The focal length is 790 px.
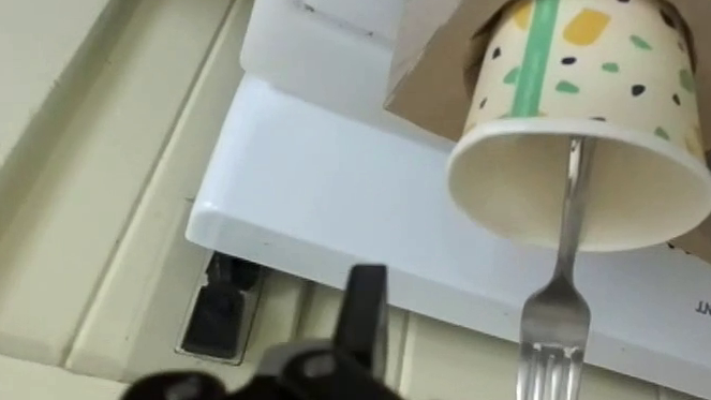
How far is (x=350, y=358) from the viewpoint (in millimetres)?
121

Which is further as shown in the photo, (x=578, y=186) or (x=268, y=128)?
(x=268, y=128)

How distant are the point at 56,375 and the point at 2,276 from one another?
7.5 cm

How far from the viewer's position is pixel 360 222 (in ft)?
1.341

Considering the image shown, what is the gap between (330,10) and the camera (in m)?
0.371

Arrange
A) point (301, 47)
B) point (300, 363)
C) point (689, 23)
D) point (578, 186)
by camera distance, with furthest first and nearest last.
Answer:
point (301, 47) → point (578, 186) → point (689, 23) → point (300, 363)

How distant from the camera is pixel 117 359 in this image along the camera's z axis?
15.85 inches

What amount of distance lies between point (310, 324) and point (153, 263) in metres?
0.093

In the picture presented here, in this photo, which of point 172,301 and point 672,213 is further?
point 172,301

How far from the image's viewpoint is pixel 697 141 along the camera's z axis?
0.791 ft

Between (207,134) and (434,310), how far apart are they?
195 millimetres

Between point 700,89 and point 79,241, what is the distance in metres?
0.326

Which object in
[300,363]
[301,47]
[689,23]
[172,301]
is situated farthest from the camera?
[172,301]

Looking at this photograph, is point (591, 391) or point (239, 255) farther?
point (591, 391)

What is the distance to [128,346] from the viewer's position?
408 millimetres

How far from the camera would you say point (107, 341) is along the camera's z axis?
1.341 feet

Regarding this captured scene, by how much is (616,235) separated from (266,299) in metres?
0.206

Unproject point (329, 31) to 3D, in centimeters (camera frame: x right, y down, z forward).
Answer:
(-1.2, -8.1, 38.1)

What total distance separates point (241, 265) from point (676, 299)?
9.52 inches

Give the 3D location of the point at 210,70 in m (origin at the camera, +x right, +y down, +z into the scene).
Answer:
(-0.098, -0.089, 0.556)

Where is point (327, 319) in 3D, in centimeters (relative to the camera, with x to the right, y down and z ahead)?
(-1.5, 6.6, 43.5)

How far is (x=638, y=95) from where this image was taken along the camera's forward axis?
23.3 cm

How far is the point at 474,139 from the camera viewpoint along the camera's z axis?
24.0 cm
